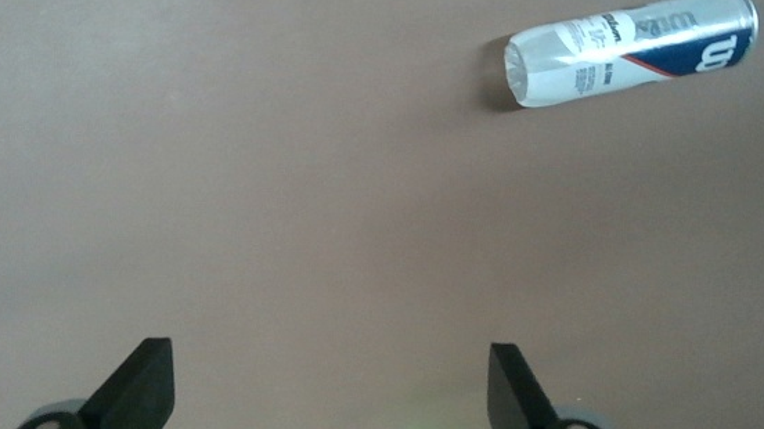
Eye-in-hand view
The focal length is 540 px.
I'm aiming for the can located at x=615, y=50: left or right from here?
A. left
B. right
B. right
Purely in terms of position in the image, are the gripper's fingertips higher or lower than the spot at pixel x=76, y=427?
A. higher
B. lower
A. higher
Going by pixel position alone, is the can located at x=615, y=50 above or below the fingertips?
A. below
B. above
B. above
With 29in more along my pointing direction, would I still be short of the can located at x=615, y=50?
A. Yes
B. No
B. No
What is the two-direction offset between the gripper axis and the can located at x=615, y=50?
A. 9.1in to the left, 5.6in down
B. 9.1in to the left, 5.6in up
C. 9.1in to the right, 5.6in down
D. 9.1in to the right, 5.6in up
D. 9.1in to the right, 5.6in up
